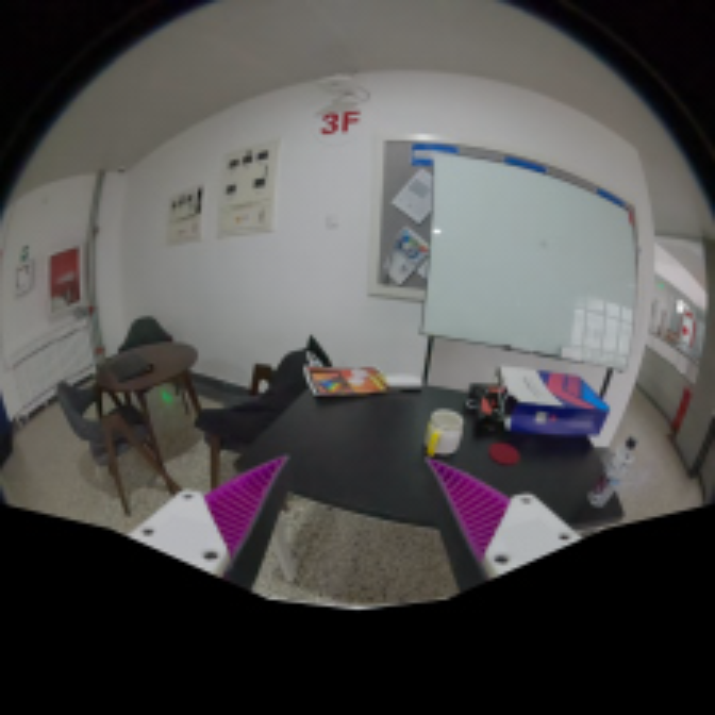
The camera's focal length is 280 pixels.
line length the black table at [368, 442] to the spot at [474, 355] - 1164 millimetres
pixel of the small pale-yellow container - [438, 435]
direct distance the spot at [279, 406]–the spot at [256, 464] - 505 millimetres
